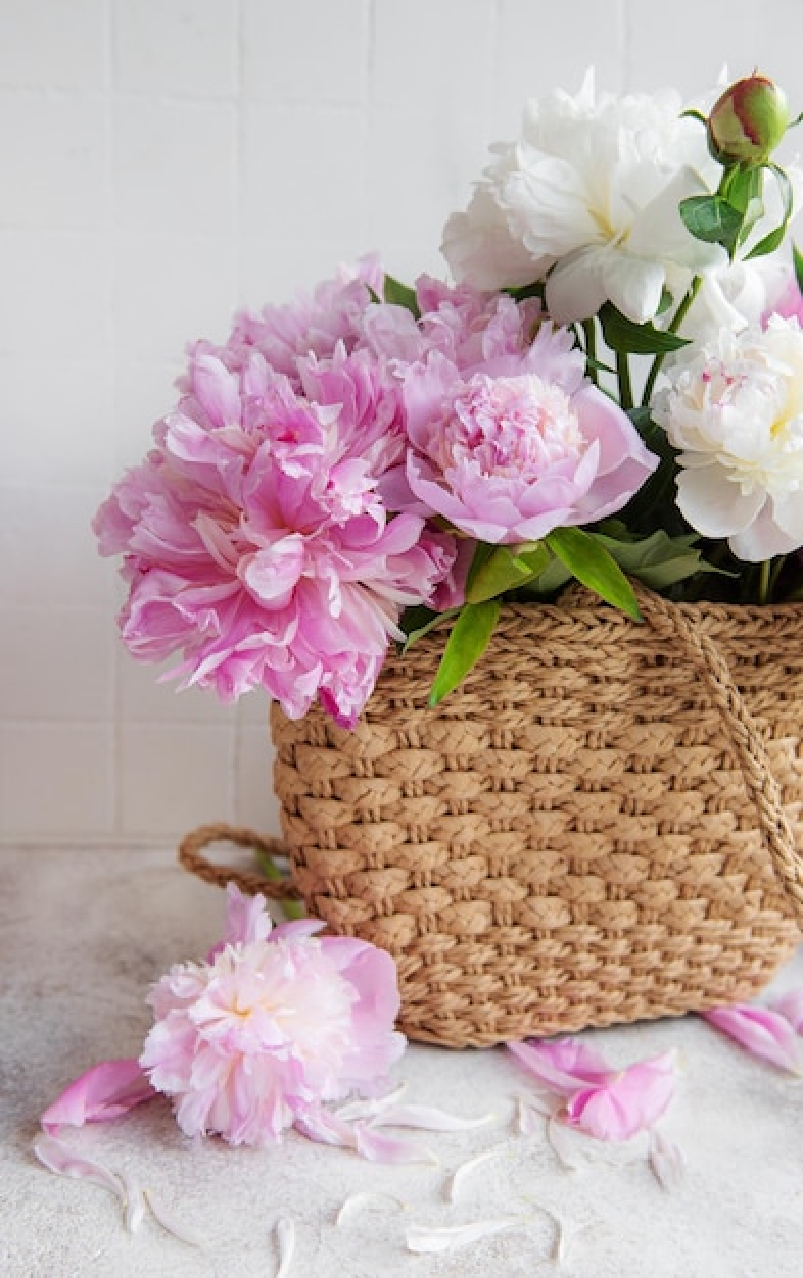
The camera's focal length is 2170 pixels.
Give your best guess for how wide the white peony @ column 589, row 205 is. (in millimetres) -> Looks like 110 mm.
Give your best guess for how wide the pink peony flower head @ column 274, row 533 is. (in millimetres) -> Looks like 134 mm.
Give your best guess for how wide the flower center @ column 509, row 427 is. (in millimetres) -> Looks like 51 mm.
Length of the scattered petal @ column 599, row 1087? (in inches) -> It measures roughly 2.8 in.
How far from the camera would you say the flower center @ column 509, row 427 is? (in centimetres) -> Roughly 79.6 cm.
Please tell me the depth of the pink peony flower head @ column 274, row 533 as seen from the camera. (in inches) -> It's 31.9 in away.
